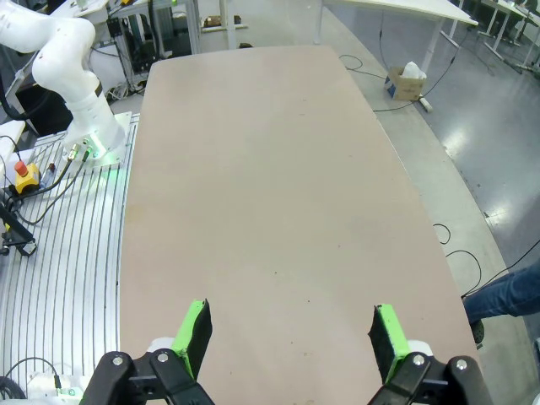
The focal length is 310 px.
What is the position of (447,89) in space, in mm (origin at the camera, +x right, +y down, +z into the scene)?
(1726, -1191, 2437)

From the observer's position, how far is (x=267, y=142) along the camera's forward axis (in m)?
0.670

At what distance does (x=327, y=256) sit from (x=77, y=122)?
780 mm

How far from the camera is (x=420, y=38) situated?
3.038m

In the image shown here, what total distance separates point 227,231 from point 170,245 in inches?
4.21

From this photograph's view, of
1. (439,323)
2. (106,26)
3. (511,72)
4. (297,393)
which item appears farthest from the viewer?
(511,72)

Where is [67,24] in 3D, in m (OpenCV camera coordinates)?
(-0.511, -0.470, 0.536)

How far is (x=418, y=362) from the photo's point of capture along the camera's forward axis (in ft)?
0.263

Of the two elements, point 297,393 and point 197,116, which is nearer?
point 297,393

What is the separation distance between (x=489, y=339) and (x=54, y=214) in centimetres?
196.4

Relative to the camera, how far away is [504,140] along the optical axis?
2087 mm

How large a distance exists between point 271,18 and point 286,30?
1.275ft

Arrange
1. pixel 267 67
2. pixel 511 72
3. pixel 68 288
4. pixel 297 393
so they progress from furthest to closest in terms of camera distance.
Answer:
pixel 511 72 > pixel 267 67 > pixel 68 288 > pixel 297 393

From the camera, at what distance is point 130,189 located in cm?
59.8

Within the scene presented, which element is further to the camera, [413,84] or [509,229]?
[413,84]

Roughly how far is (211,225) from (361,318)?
12.28 inches

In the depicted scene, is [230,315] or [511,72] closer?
[230,315]

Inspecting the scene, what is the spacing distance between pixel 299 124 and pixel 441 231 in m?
1.343

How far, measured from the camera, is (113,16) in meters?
1.670

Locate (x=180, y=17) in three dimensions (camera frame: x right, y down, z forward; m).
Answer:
(-0.861, -1.873, 2.427)

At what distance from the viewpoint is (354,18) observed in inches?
128.23

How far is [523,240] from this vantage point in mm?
1559

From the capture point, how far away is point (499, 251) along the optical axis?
4.994 feet
